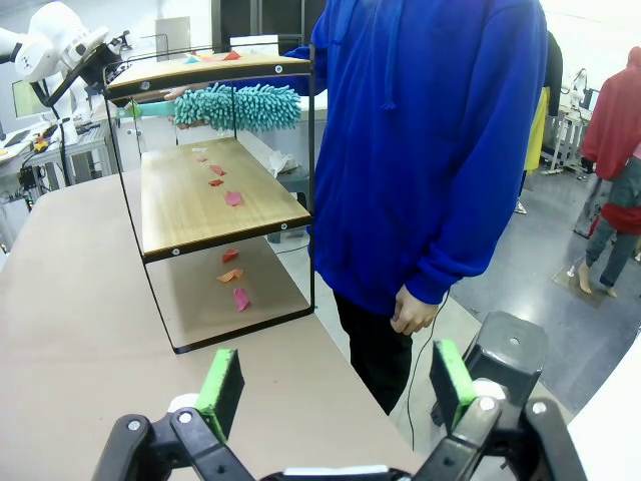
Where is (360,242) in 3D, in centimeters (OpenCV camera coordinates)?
(7.2, -1.3, 66.4)

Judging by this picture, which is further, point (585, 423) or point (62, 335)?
point (62, 335)

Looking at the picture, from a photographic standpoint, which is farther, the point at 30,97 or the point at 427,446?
the point at 30,97

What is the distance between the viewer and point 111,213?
2.552ft

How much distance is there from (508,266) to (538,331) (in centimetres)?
108.6

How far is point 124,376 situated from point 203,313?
0.156 metres

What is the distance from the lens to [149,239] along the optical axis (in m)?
0.382

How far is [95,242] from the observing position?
2.216 feet

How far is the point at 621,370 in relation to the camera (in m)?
0.385

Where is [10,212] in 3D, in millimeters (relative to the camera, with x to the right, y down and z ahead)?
(-2171, -251, 1836)

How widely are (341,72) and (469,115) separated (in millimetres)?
259

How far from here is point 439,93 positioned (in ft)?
1.507

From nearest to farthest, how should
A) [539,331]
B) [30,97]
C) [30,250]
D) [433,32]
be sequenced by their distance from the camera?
[433,32] < [30,250] < [539,331] < [30,97]

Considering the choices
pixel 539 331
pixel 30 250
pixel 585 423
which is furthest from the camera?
pixel 539 331

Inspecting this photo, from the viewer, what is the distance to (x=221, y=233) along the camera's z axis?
1.291 feet

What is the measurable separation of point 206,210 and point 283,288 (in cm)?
19.6

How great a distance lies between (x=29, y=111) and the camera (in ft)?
6.732

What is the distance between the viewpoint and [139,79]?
280mm

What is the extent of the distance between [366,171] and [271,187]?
0.183m

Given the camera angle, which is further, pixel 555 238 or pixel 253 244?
pixel 555 238

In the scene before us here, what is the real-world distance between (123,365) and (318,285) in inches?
62.26

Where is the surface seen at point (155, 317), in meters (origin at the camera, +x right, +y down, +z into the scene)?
(-0.251, 0.104, 0.501)

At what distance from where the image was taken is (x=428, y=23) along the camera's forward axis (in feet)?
1.364
